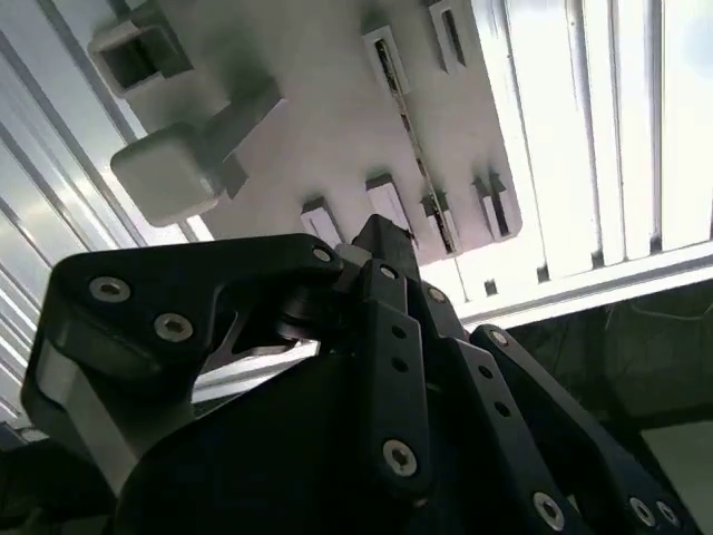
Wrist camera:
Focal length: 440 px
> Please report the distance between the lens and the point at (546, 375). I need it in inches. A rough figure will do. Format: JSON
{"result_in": 4}
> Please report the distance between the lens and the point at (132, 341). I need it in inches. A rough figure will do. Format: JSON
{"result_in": 3}
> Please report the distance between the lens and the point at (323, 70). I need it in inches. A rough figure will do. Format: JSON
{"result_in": 10}
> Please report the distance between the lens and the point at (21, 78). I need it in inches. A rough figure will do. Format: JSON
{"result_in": 11}
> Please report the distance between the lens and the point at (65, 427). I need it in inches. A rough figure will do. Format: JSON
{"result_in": 3}
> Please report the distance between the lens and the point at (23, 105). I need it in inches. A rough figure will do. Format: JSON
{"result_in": 11}
